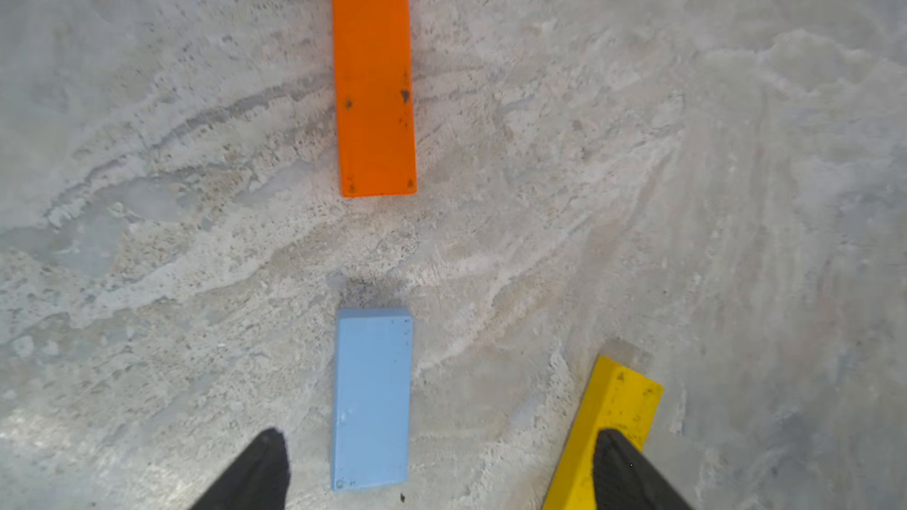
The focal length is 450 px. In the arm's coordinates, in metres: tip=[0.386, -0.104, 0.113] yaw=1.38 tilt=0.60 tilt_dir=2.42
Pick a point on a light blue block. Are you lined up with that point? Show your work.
Light blue block: pixel (373, 398)
Where the gripper would land if lowered straight down: (376, 346)
Offset right in the image ≈ -0.001 m
Offset up in the image ≈ -0.019 m
Image right, in the arm's axes = (cos(yaw), sin(yaw)) = (cos(1.38), sin(1.38)) = (0.190, 0.982)
Image up, in the arm's axes = (-sin(yaw), cos(yaw)) = (-0.982, 0.190)
Move = offset right * image right + offset up * image up = -0.001 * (0.190, 0.982) + (-0.019) * (-0.982, 0.190) = (0.018, -0.005) m
Goal = tip + move = (0.386, -0.104) + (0.018, -0.005) = (0.404, -0.109) m
Distance to move = sqrt(0.018^2 + (-0.005)^2) = 0.019 m
Lined up (within 0.02 m)? 0.019 < 0.02, so yes
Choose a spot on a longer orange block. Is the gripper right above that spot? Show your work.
Longer orange block: pixel (373, 69)
Where the gripper would land if lowered straight down: (376, 346)
Offset right in the image ≈ -0.002 m
Offset up in the image ≈ 0.097 m
Image right, in the arm's axes = (cos(yaw), sin(yaw)) = (cos(1.38), sin(1.38)) = (0.190, 0.982)
Image up, in the arm's axes = (-sin(yaw), cos(yaw)) = (-0.982, 0.190)
Move = offset right * image right + offset up * image up = -0.002 * (0.190, 0.982) + 0.097 * (-0.982, 0.190) = (-0.096, 0.016) m
Goal = tip + move = (0.386, -0.104) + (-0.096, 0.016) = (0.290, -0.088) m
Distance to move = sqrt((-0.096)^2 + 0.016^2) = 0.097 m
Lined up (within 0.02 m)? 0.097 >= 0.02, so no
